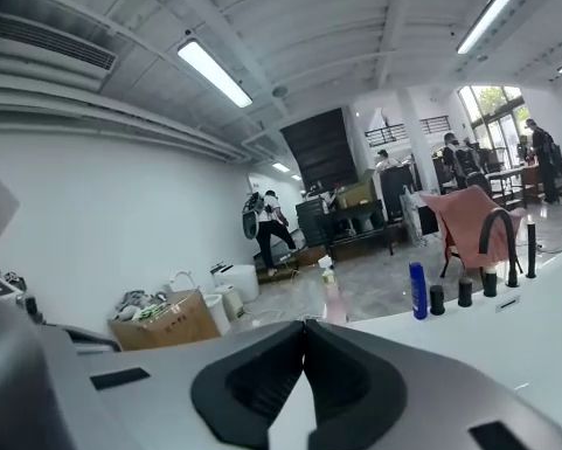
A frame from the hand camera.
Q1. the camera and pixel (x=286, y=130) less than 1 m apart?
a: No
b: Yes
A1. a

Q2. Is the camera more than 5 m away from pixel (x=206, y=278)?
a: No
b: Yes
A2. a

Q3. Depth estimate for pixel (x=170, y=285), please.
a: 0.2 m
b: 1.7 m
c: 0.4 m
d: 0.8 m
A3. b

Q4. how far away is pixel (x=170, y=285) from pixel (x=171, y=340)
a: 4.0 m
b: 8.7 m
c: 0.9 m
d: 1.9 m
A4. c

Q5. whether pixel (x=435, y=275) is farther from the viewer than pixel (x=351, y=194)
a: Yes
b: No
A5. b

